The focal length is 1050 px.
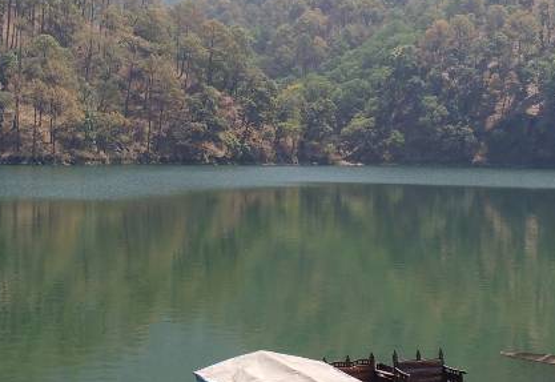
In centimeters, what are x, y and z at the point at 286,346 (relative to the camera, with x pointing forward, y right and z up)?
(3313, 30, -485)

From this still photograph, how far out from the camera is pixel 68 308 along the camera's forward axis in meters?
39.0

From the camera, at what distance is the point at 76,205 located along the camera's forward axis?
7563cm

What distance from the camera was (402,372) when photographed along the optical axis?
23.8 m

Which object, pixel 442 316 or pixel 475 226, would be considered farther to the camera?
pixel 475 226

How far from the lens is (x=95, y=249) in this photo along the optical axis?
2137 inches

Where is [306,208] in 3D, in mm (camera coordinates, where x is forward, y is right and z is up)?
(80037, 2229, -1314)

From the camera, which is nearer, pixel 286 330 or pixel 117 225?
pixel 286 330

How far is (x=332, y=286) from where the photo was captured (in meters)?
44.6

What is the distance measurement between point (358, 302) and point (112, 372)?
538 inches

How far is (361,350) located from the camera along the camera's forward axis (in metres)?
32.5

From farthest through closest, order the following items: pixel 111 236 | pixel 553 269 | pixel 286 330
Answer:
pixel 111 236
pixel 553 269
pixel 286 330

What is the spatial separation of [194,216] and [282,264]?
2098 cm

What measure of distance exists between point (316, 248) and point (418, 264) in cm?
727

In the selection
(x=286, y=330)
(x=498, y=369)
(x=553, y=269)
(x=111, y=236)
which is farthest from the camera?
(x=111, y=236)

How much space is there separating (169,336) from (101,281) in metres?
11.3

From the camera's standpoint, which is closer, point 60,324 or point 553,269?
point 60,324

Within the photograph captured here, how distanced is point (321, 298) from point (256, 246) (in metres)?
15.4

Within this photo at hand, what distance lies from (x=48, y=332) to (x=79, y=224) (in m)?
29.9

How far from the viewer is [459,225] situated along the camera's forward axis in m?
69.2

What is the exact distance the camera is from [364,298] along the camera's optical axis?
137ft

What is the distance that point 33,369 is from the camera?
30.0 meters

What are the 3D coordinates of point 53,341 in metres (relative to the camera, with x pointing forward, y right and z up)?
(33.61, -6.92, -4.66)
